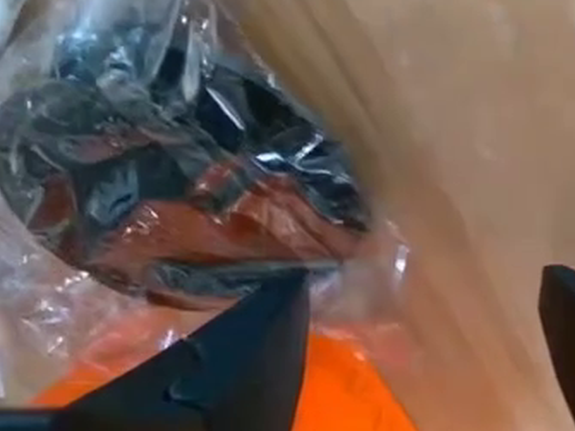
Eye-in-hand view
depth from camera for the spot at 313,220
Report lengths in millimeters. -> Approximately 113 millimeters.
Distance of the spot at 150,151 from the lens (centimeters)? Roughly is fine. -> Approximately 11 centimeters.
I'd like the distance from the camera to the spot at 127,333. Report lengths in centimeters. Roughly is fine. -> Approximately 15 centimeters.
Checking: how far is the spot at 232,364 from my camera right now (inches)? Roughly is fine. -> Approximately 3 inches.
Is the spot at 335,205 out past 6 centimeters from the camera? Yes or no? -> Yes.
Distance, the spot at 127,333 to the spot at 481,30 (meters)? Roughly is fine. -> Approximately 0.11 meters.
